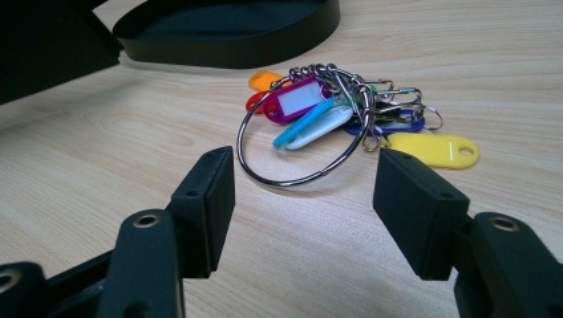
Compute the depth of the spot at pixel (454, 180) in camera coordinates. In m, please.
=> 0.143
From the viewpoint of this shot, is the oval tray seen at (233, 53) under 0.6 m away?
=> yes
Compare the spot at pixel (63, 233) with the spot at pixel (206, 290): which one is closer to the camera?
=> spot at pixel (206, 290)
Looking at this photo, what's the depth of the spot at pixel (37, 186) (m)?
=> 0.226
Could you estimate how far the spot at pixel (20, 231) is from the camera (m)?
=> 0.196
Give an estimate of the distance between the oval tray seen at (233, 53) and the spot at pixel (20, 231). In m, please.
=> 0.208
